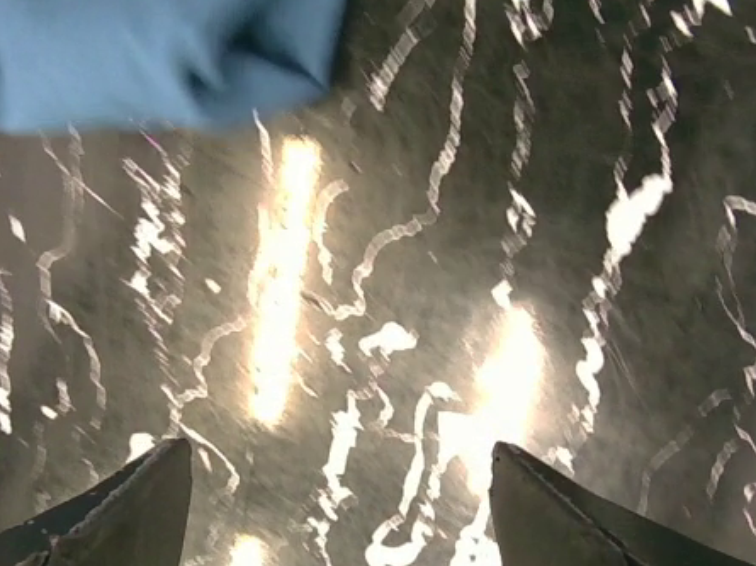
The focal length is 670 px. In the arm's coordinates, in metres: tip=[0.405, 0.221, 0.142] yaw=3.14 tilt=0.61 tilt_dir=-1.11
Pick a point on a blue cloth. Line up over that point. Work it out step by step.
Blue cloth: pixel (28, 43)
Spot straight below the gripper: (437, 318)
Offset right in the picture ≈ -0.142 m
Offset up in the picture ≈ 0.103 m
Picture right, in the arm's axes = (cos(yaw), sin(yaw)) = (cos(3.14), sin(3.14)) = (-1.000, 0.002)
Picture up, in the arm's axes = (-sin(yaw), cos(yaw)) = (-0.002, -1.000)
Move = offset right · picture right + offset up · picture up = -0.142 · (-1.000, 0.002) + 0.103 · (-0.002, -1.000) = (0.142, -0.103) m
Target = tip + move = (0.405, 0.221) + (0.142, -0.103) = (0.547, 0.118) m
Distance to move = √(0.142² + (-0.103)²) = 0.175 m
Lined up before moving (within 0.02 m)? 0.175 ≥ 0.02, so no
